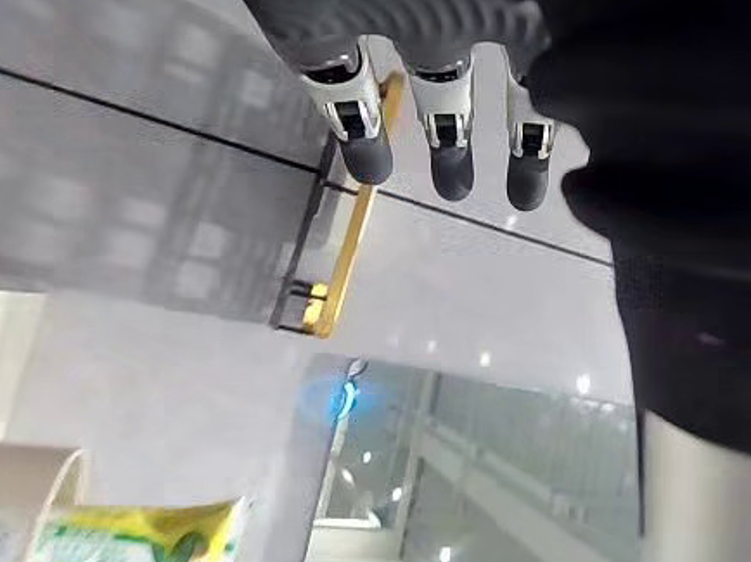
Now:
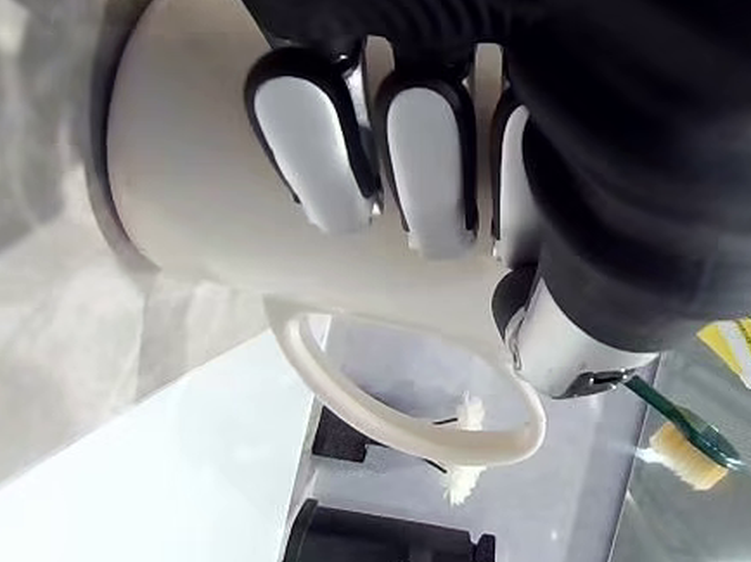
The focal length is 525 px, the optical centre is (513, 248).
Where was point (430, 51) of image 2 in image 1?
on the gripper
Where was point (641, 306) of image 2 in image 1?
on the gripper
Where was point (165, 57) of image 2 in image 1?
out of view
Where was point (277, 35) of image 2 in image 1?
on the gripper
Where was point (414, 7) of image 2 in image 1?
on the gripper
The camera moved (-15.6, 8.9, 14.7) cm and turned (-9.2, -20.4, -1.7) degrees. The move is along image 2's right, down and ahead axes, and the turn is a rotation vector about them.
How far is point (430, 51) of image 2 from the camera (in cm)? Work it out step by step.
Match in image 1: it moves with the camera, so can't triangulate
Depth ≈ 9.6 cm
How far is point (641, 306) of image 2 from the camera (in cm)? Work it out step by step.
Match in image 1: it moves with the camera, so can't triangulate
Depth ≈ 9.0 cm
